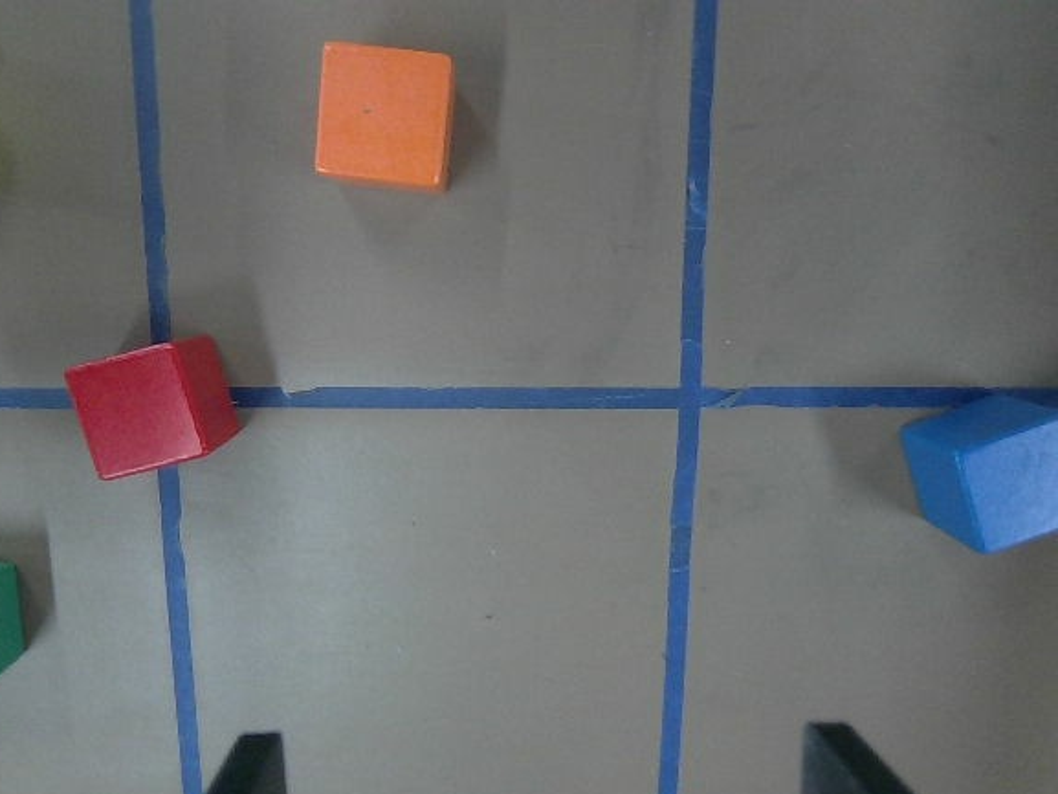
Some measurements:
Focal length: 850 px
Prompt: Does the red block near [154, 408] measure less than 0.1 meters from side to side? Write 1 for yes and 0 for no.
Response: 1

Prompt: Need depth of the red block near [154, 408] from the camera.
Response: 35.0 centimeters

